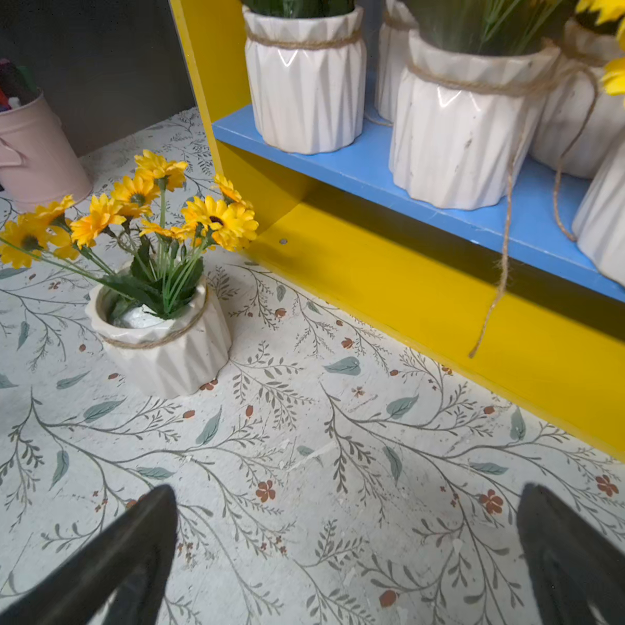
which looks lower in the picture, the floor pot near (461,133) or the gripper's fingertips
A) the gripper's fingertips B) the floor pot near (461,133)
A)
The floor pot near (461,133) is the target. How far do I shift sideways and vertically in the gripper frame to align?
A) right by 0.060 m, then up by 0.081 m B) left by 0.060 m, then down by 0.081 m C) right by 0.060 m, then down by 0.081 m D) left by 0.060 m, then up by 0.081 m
A)
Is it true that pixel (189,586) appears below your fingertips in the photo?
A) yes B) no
A)
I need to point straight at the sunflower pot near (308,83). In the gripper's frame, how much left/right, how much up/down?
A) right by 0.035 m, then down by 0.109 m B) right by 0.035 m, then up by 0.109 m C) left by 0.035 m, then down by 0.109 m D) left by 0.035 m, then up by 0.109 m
D)
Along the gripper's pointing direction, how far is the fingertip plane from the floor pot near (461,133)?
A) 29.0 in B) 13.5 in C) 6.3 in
C)
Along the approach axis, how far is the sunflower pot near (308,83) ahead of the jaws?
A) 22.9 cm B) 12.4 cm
A)
